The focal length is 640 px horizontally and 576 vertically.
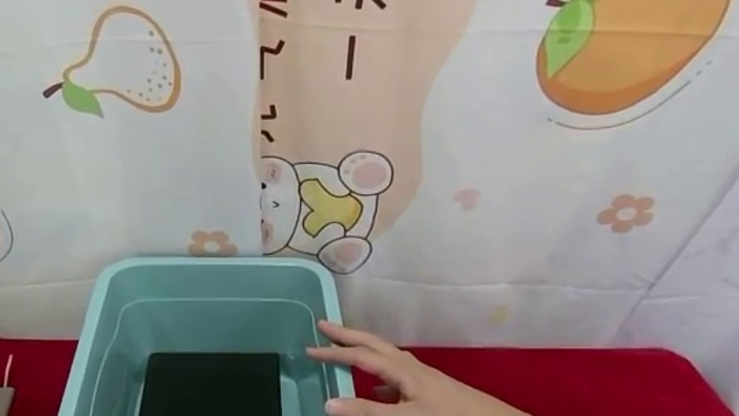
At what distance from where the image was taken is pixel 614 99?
2.019 ft

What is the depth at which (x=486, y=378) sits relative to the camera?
30.45 inches

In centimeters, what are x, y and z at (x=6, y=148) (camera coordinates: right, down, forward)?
(-32.8, -6.5, 54.4)

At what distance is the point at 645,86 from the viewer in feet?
2.008

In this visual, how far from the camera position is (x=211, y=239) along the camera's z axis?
627 millimetres

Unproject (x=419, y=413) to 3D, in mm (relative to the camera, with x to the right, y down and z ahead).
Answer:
(36, 162, 455)

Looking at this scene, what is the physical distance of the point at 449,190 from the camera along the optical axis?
64.5 cm

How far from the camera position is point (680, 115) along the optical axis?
24.89 inches

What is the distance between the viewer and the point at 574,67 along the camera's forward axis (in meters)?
0.594

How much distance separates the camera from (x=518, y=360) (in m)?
0.803

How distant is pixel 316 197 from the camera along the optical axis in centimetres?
63.5

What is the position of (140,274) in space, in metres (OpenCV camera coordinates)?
(-0.223, 0.070, 0.600)
